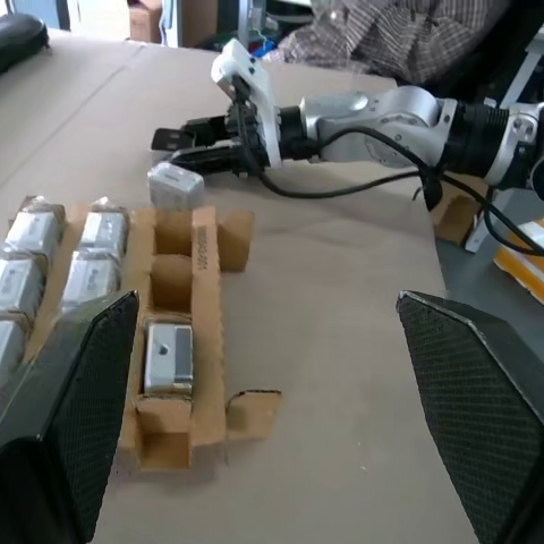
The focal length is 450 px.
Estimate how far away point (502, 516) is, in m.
0.067
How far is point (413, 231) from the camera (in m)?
0.389
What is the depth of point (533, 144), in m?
0.334
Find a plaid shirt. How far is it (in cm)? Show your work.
Position in the image: (408, 40)
Opposite edges: (282, 41), (478, 41)
Apparent size = 478 - 282 = 196 px
Physical size: about 38.2 cm
Distance = focal length * physical size / apparent size = 450 * 38.2 / 196 = 87.7 cm
